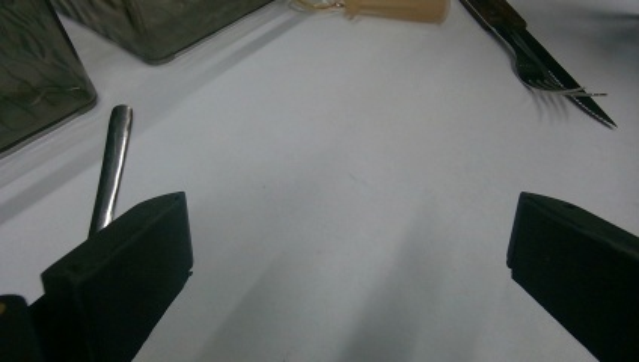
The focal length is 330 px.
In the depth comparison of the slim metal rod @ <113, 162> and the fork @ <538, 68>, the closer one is the slim metal rod.
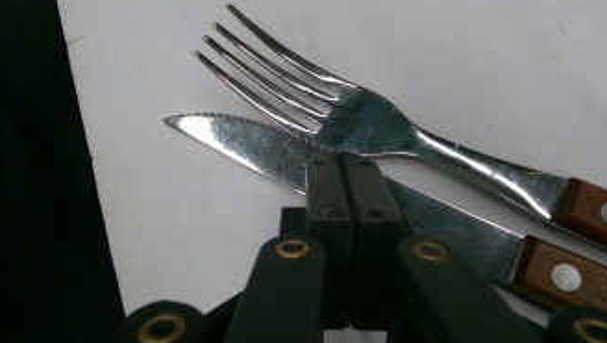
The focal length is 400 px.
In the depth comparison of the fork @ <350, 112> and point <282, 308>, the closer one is point <282, 308>.
